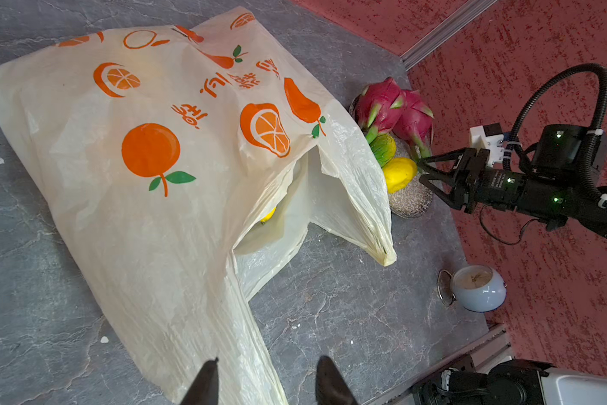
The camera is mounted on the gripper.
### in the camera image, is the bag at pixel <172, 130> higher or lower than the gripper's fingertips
higher

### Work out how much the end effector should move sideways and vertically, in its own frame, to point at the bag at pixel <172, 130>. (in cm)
left: 7.5 centimeters and up: 3.6 centimeters

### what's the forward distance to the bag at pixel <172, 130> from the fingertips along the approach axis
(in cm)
approx. 16.9 centimeters

